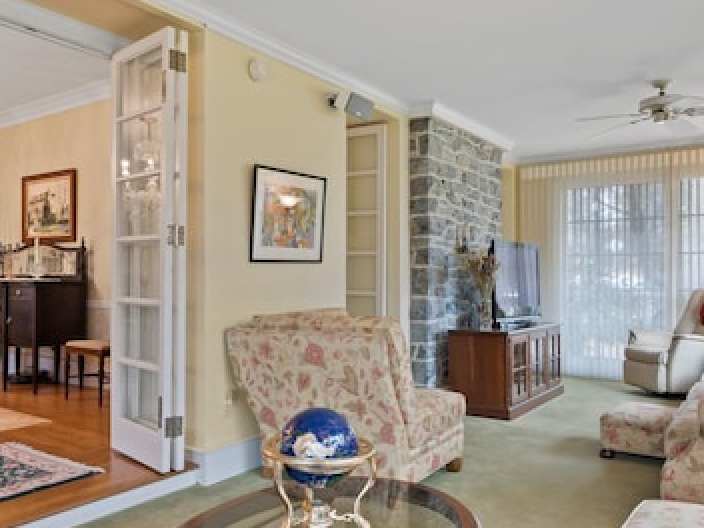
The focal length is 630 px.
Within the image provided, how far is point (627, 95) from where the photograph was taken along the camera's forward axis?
217 inches

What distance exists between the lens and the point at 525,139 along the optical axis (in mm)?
7109

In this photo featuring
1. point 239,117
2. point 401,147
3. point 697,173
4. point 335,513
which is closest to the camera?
point 335,513

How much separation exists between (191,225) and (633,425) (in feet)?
9.62

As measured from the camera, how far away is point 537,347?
6.01 metres

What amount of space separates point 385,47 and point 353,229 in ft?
6.13

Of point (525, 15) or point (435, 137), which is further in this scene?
point (435, 137)

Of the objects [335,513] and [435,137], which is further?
[435,137]

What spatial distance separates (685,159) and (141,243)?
19.8 ft

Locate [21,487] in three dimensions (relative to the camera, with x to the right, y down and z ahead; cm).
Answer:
(-159, 108, 279)

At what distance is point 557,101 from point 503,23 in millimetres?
1923

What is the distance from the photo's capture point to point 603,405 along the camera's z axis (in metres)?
5.99

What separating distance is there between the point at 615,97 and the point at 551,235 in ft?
8.26

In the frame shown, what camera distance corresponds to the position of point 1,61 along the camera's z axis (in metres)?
4.42

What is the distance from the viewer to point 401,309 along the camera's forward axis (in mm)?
5471

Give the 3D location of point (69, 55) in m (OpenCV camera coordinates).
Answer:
(-2.05, -1.52, 4.40)

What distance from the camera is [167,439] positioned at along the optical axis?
3.17 meters

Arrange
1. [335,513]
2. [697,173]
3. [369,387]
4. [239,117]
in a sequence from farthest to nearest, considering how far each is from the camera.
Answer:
[697,173], [239,117], [369,387], [335,513]

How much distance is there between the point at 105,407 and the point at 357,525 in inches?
137

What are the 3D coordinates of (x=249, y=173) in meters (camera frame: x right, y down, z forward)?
(-0.62, -0.53, 3.71)

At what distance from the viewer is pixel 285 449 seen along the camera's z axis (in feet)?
5.31

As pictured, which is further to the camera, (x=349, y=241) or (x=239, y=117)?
(x=349, y=241)

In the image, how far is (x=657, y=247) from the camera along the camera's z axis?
7.38m
